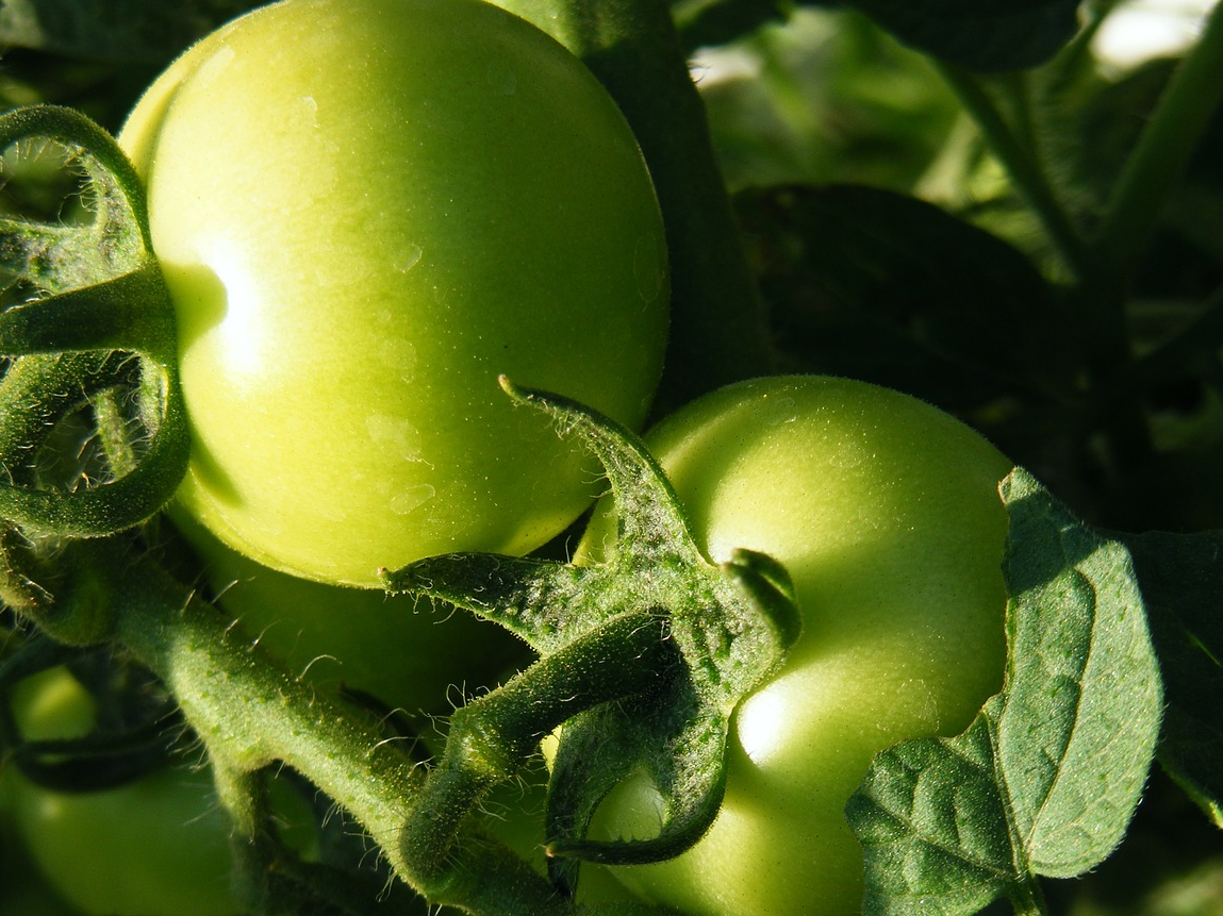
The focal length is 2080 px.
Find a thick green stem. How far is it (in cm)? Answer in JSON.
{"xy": [260, 703], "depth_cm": 19.4}
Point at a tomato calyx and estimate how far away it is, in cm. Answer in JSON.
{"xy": [59, 376], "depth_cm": 18.5}
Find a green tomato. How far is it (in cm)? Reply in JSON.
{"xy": [858, 643], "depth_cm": 17.2}
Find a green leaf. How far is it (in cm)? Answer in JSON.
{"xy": [1022, 739], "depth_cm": 17.2}
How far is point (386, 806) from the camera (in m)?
0.186
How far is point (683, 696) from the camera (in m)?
0.177
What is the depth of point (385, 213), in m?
0.176
